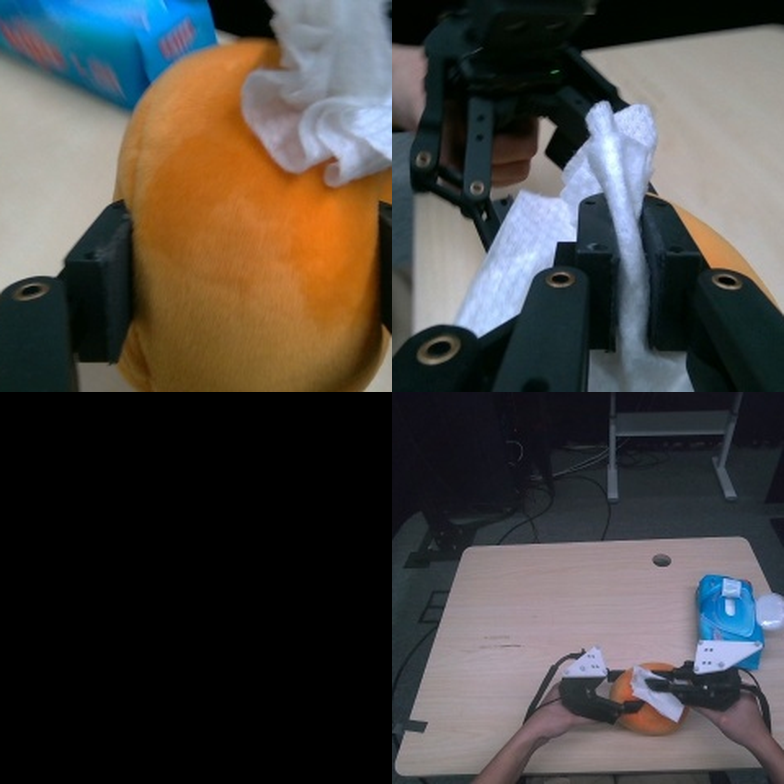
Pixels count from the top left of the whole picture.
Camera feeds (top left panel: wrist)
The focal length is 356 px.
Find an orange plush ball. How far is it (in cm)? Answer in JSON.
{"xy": [255, 235], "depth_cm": 7.3}
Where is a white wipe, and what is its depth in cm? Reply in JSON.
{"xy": [369, 107], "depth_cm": 7.7}
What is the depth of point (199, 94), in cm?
9.1
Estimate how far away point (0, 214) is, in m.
0.206
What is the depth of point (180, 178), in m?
0.080
